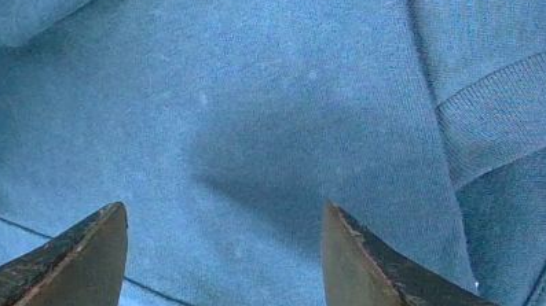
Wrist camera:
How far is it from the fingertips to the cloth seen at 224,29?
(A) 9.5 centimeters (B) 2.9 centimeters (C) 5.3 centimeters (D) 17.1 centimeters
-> C
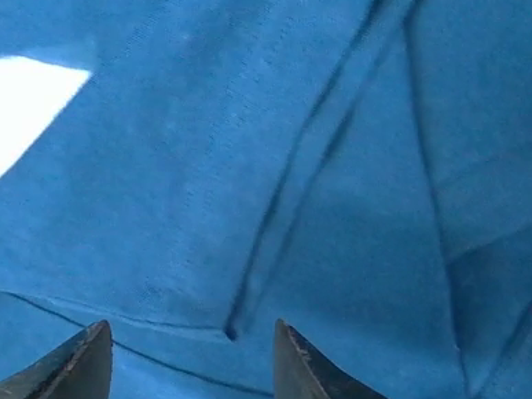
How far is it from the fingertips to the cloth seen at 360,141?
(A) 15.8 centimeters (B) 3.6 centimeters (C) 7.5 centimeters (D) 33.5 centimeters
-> C
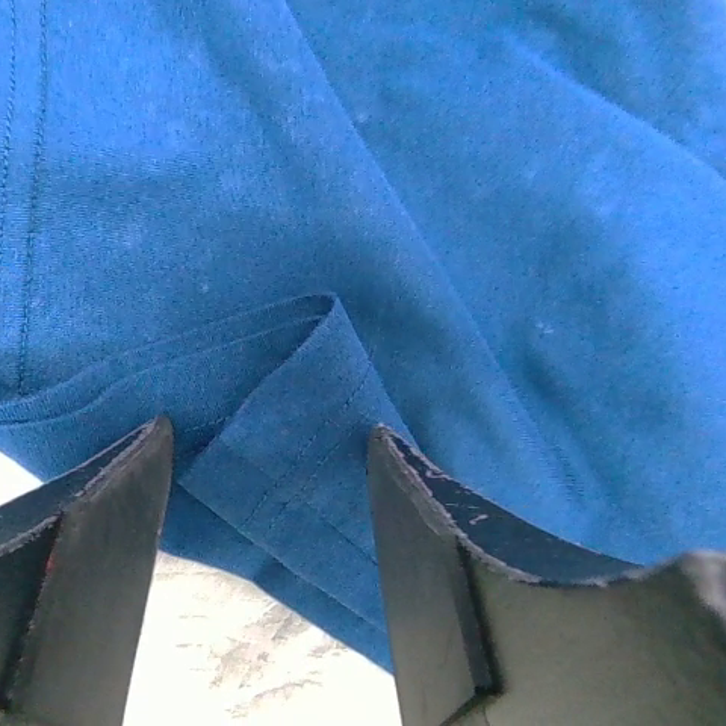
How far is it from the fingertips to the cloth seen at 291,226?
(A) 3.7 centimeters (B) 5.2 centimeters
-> B
